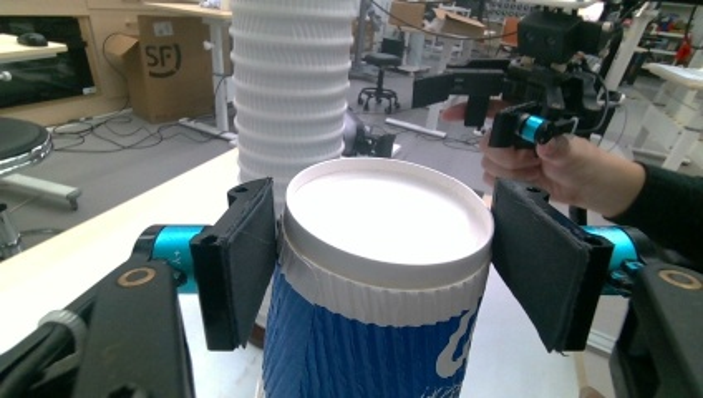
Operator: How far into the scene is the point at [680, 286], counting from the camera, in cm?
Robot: 6.2 centimeters.
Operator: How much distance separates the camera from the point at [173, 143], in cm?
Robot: 217.5 centimeters.
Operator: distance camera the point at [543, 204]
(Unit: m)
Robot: 0.086 meters.
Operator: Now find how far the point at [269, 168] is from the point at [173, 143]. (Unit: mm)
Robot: 2213 millimeters.
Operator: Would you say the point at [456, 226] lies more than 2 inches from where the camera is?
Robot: Yes.
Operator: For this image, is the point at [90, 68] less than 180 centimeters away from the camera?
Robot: No.
